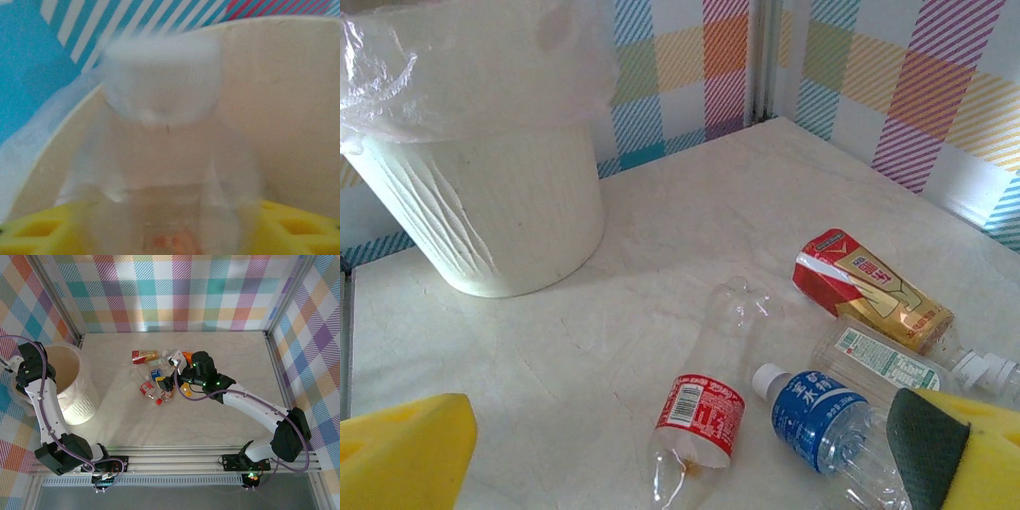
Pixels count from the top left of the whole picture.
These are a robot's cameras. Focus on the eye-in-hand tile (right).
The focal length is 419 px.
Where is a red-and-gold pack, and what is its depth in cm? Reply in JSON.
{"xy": [871, 292], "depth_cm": 37.4}
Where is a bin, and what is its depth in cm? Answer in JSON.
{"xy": [488, 202], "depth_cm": 38.3}
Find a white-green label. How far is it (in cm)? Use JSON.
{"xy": [882, 361], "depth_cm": 32.9}
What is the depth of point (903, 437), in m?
0.088
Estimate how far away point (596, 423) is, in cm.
37.0
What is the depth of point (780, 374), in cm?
35.5
